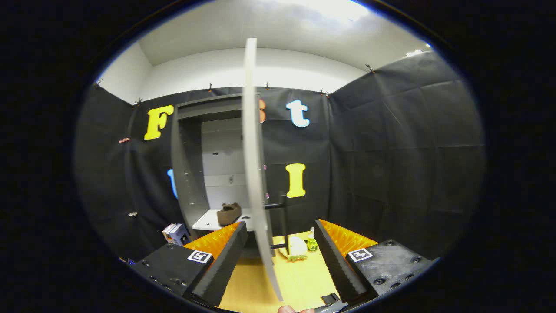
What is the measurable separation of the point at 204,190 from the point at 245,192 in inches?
9.29

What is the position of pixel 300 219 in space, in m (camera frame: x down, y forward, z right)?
(0.535, 1.062, 0.159)

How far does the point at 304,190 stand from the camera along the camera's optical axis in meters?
1.072

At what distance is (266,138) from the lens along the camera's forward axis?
1.026m

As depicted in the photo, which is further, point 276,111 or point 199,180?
point 276,111

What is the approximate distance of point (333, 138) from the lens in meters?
1.125

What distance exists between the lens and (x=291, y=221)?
1.047 m

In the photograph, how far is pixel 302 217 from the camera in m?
1.065

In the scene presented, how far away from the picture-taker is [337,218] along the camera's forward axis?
3.427ft

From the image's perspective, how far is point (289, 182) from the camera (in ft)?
3.448

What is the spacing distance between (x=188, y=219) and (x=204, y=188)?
261 mm

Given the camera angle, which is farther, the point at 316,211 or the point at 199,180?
the point at 316,211

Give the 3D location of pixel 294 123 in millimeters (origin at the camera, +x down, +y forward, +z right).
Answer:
(-344, 1071, 108)

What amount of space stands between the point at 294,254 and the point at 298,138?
0.909 m

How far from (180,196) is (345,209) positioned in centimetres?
111.4

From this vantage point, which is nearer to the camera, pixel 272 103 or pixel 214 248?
pixel 214 248

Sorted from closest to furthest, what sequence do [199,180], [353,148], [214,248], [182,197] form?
[214,248] → [182,197] → [199,180] → [353,148]

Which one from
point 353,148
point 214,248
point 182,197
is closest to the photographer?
point 214,248

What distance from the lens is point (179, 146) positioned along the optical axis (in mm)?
483

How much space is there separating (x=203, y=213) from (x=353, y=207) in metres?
1.004

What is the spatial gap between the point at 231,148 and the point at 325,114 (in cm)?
85.1

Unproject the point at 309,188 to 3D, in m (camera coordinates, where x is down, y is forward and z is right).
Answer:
(0.235, 1.080, 0.224)

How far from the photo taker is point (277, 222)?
1008mm
